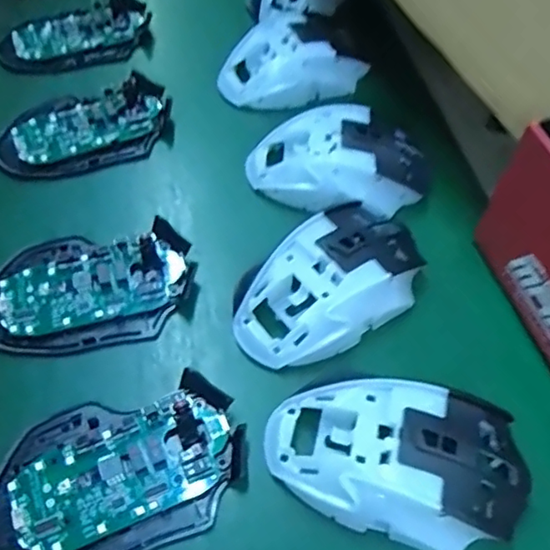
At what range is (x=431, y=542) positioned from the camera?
0.812ft

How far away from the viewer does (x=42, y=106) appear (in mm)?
397

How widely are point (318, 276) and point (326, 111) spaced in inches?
4.79

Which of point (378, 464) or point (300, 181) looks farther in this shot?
point (300, 181)

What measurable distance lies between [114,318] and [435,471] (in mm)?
176

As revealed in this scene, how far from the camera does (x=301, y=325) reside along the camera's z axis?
0.289 m

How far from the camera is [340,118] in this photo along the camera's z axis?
0.356 meters

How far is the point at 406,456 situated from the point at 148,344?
14.3cm

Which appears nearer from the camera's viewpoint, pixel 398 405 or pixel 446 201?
pixel 398 405

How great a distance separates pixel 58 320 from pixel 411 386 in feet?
0.601

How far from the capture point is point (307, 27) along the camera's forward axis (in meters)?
0.405

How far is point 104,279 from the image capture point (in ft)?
1.033

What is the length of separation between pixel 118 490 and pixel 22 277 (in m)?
0.133

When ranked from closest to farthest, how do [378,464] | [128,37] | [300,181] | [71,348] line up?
[378,464] → [71,348] → [300,181] → [128,37]

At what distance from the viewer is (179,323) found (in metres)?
0.314

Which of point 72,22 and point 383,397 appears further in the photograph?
point 72,22

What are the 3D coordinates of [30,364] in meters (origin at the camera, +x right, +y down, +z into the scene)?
(-0.127, 0.046, 0.297)

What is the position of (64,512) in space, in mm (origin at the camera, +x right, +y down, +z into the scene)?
(-92, 104, 250)

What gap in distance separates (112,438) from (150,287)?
0.084 meters

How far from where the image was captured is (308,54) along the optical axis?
0.399 m

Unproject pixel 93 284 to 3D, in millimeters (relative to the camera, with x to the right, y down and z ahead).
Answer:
(-99, 5, 314)

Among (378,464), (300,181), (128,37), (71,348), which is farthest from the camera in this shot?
(128,37)

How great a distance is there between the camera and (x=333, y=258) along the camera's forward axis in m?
0.296
